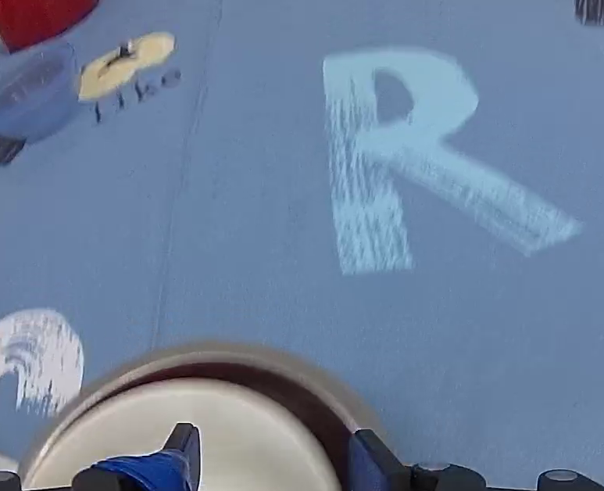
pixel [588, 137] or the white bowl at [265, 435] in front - the white bowl at [265, 435]
